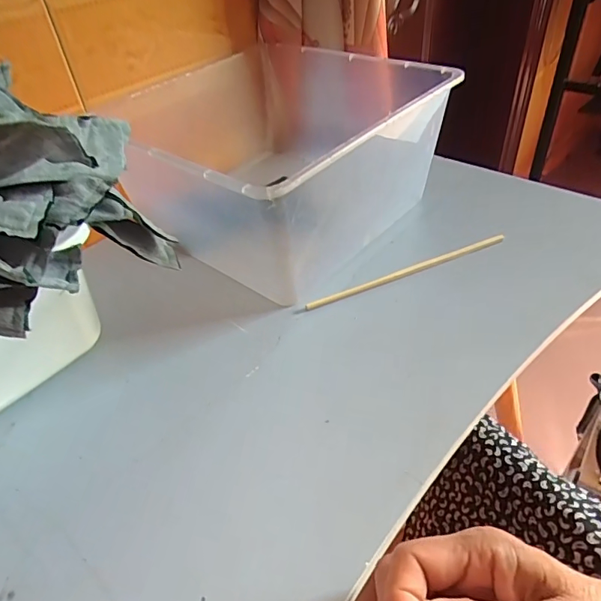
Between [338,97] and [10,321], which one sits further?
[338,97]

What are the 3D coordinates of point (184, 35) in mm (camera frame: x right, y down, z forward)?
(-139, -318, 573)

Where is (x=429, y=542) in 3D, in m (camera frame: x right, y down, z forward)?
(0.065, 0.122, 0.240)

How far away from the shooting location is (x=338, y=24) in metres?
0.626

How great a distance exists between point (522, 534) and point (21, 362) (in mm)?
502

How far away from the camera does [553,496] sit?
49.4 centimetres

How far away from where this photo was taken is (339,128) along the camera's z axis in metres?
0.649

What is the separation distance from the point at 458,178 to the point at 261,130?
275mm

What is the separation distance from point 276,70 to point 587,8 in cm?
97.0

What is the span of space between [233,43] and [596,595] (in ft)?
2.122

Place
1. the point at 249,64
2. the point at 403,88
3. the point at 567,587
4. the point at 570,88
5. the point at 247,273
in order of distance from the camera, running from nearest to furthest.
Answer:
the point at 567,587
the point at 247,273
the point at 403,88
the point at 249,64
the point at 570,88

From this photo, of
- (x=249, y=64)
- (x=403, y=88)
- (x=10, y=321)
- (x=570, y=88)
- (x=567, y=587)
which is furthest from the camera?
(x=570, y=88)

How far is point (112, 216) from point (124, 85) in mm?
231

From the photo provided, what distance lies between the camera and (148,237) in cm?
42.0

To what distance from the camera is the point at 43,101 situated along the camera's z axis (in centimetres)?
49.2

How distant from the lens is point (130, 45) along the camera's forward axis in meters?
0.516

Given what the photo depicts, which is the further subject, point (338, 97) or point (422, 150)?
point (338, 97)

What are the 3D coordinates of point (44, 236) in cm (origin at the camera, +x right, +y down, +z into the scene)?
(-15.6, -3.9, 29.1)

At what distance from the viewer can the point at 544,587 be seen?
219 mm

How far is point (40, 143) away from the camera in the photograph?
0.908 feet

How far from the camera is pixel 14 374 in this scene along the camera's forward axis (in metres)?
0.374

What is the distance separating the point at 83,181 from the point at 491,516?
52.7 centimetres
